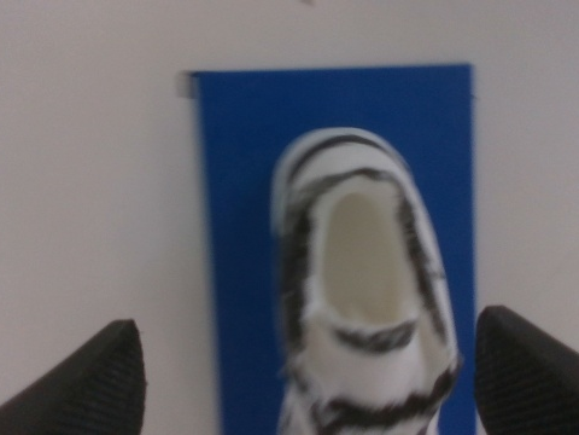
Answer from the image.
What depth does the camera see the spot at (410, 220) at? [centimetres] 17.1 cm
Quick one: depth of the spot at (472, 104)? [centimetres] 19.9 cm
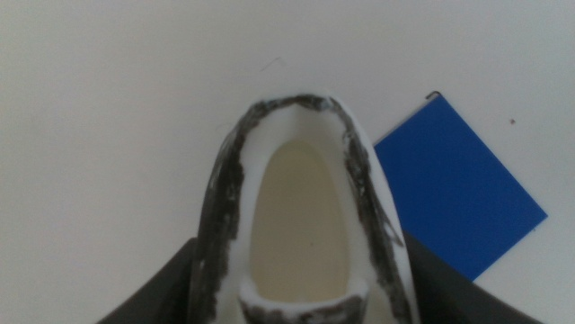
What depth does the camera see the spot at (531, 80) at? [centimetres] 27.2 cm
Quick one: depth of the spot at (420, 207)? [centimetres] 25.8 cm
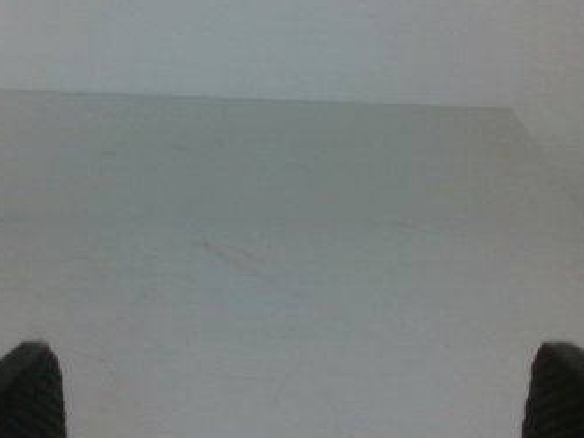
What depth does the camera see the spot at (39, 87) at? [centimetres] 64.4 cm
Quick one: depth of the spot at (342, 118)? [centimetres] 64.1 cm
